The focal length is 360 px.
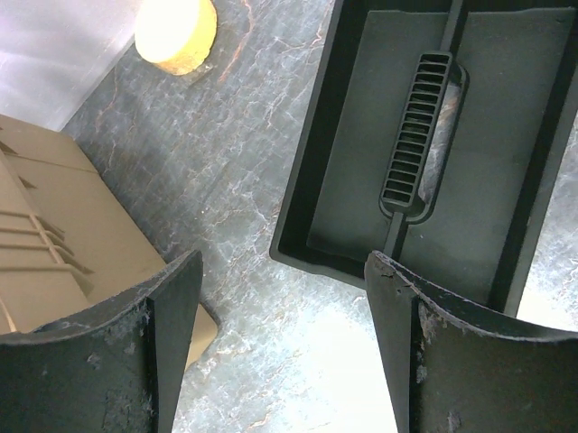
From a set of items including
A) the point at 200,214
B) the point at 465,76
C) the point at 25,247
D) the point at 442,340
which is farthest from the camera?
the point at 200,214

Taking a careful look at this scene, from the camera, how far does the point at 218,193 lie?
0.431 metres

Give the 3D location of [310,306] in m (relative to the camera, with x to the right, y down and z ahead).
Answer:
(0.024, 0.092, 0.368)

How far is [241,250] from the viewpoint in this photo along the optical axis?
0.410 meters

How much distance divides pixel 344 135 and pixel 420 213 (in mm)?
111

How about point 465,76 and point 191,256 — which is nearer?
point 191,256

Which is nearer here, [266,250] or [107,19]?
[266,250]

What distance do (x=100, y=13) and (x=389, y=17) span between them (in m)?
0.405

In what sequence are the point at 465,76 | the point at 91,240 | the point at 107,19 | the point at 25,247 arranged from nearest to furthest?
the point at 25,247
the point at 465,76
the point at 91,240
the point at 107,19

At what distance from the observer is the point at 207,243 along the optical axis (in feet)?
1.424

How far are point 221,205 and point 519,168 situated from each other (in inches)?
12.01

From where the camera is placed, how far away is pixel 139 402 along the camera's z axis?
8.5 centimetres

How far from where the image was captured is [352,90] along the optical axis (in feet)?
1.175

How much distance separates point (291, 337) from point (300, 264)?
10.1 cm

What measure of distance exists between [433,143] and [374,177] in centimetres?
6.1

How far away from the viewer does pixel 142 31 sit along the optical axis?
44.6 cm

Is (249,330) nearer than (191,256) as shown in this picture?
No

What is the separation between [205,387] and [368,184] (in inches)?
12.03

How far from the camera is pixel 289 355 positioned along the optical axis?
1.232 ft

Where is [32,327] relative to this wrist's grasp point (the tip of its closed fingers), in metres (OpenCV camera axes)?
(-0.134, 0.041, 0.037)

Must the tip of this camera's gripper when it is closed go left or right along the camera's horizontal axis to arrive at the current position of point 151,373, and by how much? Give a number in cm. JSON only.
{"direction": "left", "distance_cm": 3.4}

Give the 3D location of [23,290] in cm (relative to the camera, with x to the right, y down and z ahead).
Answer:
(-15.1, 4.1, 20.0)

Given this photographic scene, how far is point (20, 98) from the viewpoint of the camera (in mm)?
544

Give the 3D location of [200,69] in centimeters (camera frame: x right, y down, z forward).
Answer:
(-11.3, -19.1, 45.5)

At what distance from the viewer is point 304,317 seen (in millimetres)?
370

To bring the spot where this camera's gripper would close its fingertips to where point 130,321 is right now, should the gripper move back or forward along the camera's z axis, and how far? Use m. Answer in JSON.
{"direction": "back", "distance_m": 0.068}

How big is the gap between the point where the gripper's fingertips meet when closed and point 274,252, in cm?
18.5
